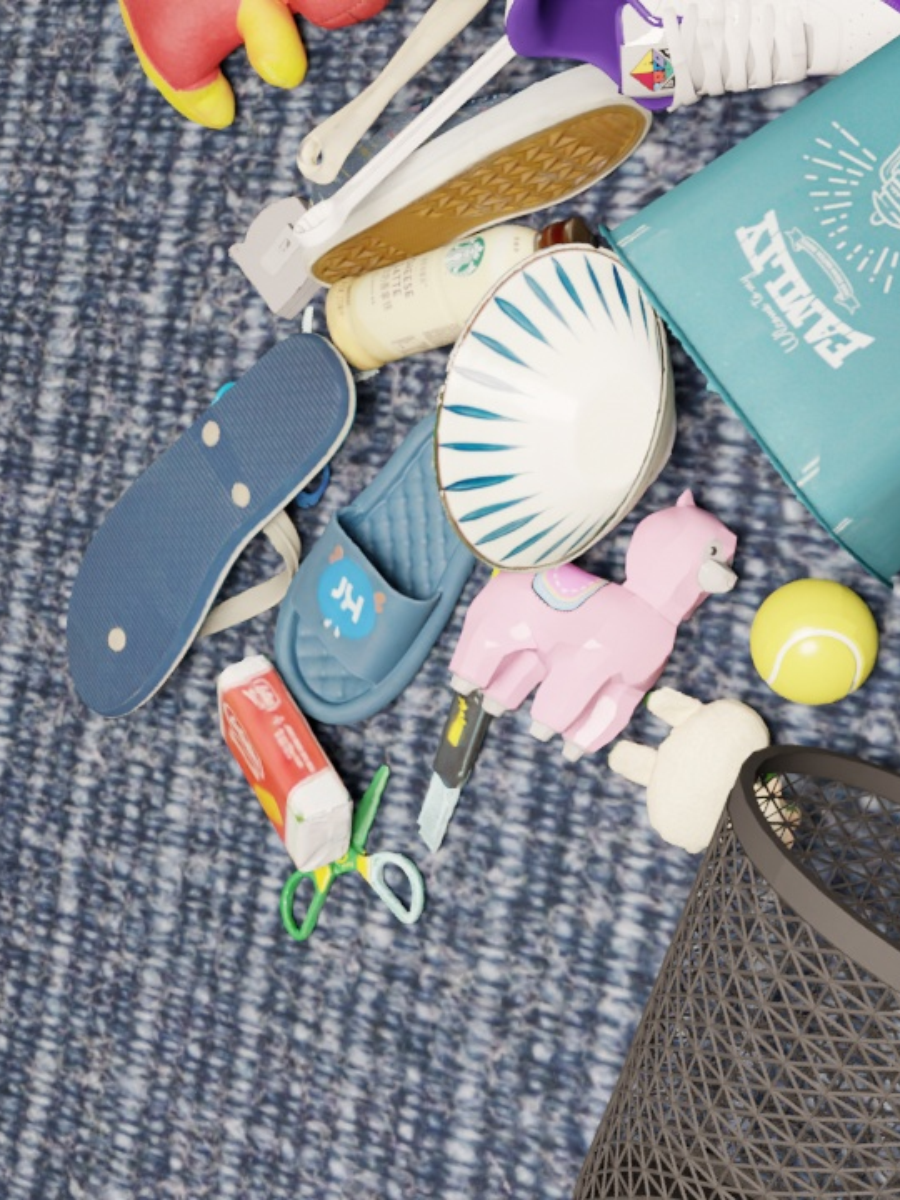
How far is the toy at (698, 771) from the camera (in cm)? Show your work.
Edges: (745, 703), (663, 839)
Real span across the line of sight: about 8.5 cm
Apparent span = sqrt((745 - 663)^2 + (839 - 703)^2) = 159 px
Focal length: about 1530 px
Distance = focal length * real span / apparent span = 1530 * 8.5 / 159 = 81.8 cm
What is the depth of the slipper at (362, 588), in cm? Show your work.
Edges: (435, 421), (275, 663)
Real span across the line of sight: about 17.2 cm
Apparent span = sqrt((435 - 275)^2 + (663 - 421)^2) = 290 px
Distance = focal length * real span / apparent span = 1530 * 17.2 / 290 = 90.7 cm
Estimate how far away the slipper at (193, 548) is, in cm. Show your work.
Edges: (328, 340), (72, 684)
Real span across the line of sight: about 26.9 cm
Apparent span = sqrt((328 - 72)^2 + (684 - 340)^2) = 429 px
Distance = focal length * real span / apparent span = 1530 * 26.9 / 429 = 95.9 cm
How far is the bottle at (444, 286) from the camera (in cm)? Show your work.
Edges: (329, 336), (597, 240)
Real span across the line of sight: about 16.6 cm
Apparent span = sqrt((597 - 329)^2 + (336 - 240)^2) = 285 px
Distance = focal length * real span / apparent span = 1530 * 16.6 / 285 = 89.1 cm
